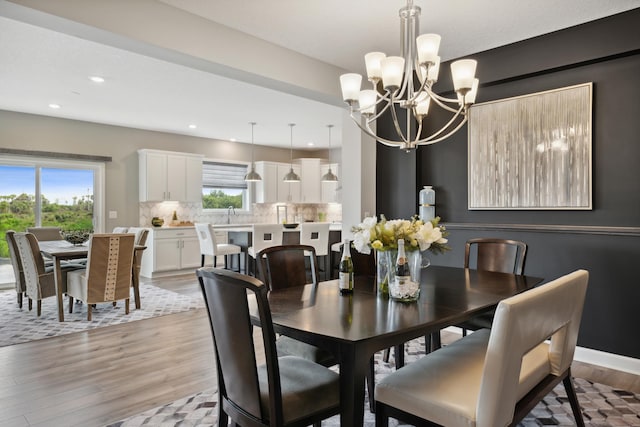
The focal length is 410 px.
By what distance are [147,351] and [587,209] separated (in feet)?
12.2

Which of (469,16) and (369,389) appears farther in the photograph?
(469,16)

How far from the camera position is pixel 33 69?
165 inches

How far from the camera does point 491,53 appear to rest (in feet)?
12.0

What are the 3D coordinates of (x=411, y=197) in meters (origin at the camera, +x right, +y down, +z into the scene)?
(0.94, -0.16, 4.19)

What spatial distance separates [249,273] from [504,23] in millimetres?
4788

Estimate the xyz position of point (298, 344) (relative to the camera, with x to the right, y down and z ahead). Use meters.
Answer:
(-0.11, 0.68, 2.12)

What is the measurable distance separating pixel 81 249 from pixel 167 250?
2.67 meters

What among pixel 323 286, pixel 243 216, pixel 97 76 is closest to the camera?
pixel 323 286

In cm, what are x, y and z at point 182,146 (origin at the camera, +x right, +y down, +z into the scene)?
(-264, -129, 784)

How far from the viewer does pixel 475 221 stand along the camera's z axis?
12.9ft

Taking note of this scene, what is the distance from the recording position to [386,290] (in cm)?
206

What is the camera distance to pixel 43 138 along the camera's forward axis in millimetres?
6234

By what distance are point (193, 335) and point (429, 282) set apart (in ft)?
7.83

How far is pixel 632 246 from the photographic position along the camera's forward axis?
296cm

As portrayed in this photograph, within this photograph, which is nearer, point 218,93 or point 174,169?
point 218,93

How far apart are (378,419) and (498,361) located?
59 centimetres

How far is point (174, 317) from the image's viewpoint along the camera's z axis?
4.41 meters

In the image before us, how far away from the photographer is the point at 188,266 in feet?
24.0

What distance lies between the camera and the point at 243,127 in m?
7.16

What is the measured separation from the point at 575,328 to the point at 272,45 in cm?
297

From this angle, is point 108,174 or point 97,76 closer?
point 97,76

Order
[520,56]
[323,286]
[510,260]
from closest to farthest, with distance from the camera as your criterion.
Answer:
[323,286] → [510,260] → [520,56]
